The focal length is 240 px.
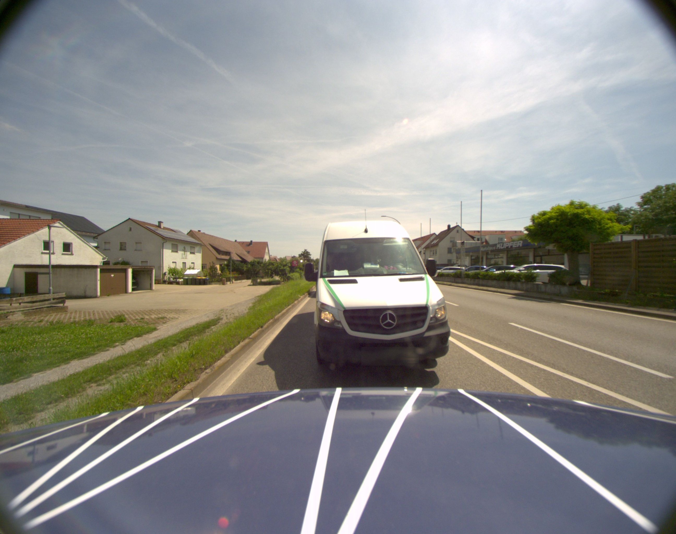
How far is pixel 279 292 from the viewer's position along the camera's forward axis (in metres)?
18.4

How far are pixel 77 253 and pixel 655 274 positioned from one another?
37898 millimetres

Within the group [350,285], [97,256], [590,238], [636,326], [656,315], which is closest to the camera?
[350,285]

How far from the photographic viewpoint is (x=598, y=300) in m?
8.72

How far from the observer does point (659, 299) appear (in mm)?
7232

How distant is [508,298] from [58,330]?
17.6 m

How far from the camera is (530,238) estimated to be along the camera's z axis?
1153cm

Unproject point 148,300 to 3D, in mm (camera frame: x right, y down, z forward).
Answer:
(-13929, 2248, 17357)

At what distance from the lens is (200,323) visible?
9349 mm

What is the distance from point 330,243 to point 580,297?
1093 centimetres

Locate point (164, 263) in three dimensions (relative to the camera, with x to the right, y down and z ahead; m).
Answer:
(-25.34, -0.91, 34.36)

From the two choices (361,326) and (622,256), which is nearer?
(361,326)

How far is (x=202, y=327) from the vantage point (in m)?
8.45

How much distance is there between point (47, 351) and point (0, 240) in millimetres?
22515

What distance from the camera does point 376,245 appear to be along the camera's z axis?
173 inches

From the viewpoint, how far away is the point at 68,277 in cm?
1830

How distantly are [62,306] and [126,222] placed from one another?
94.3ft

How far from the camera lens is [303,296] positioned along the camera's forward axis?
41.5ft

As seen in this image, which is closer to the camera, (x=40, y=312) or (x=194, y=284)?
(x=40, y=312)

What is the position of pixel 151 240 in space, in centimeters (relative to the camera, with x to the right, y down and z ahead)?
(-2668, -420, 3377)

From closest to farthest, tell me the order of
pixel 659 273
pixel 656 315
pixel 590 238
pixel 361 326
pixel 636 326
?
pixel 361 326
pixel 636 326
pixel 656 315
pixel 659 273
pixel 590 238

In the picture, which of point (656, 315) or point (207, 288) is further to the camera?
point (207, 288)

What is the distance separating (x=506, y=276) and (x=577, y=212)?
204 inches
